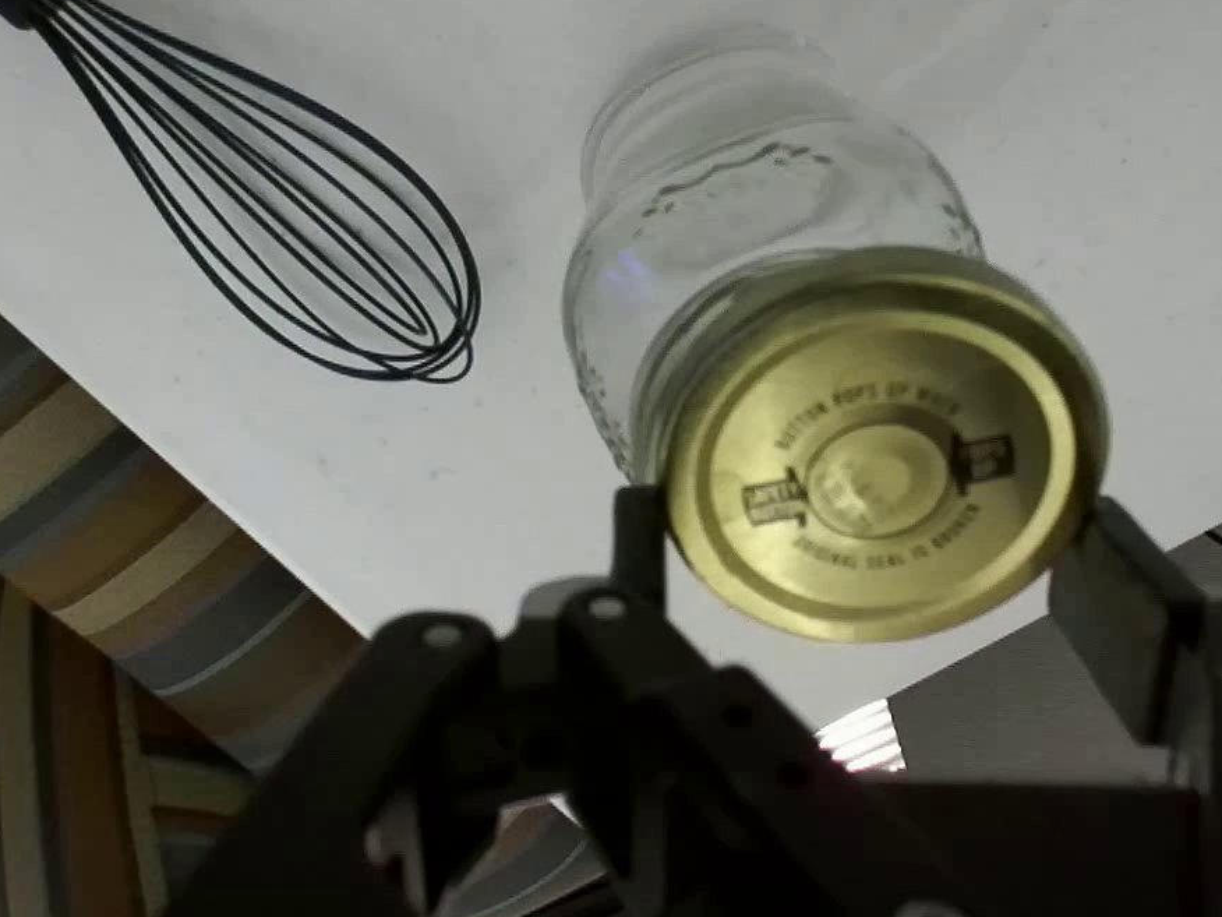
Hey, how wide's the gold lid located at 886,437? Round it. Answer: 6 cm, roughly.
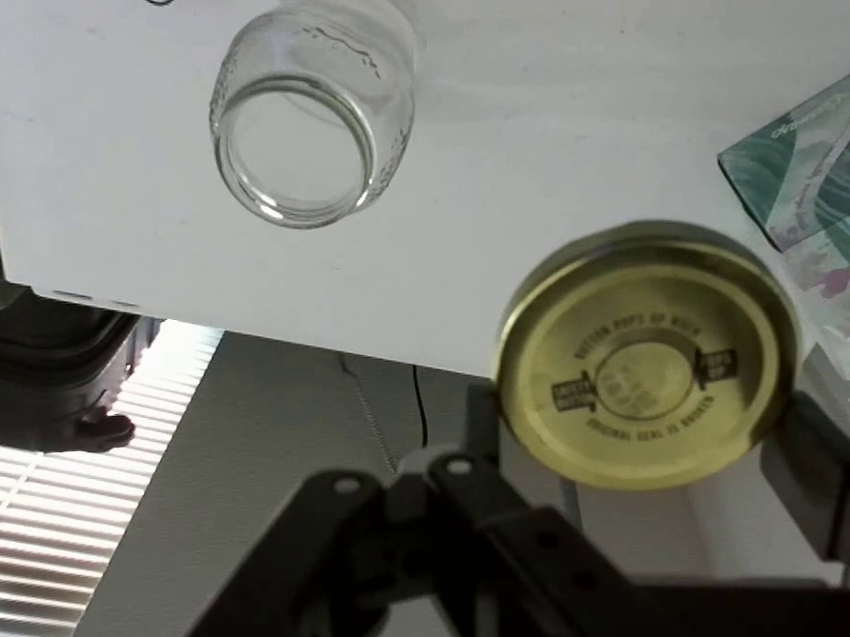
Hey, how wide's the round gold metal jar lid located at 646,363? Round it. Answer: 6 cm, roughly.
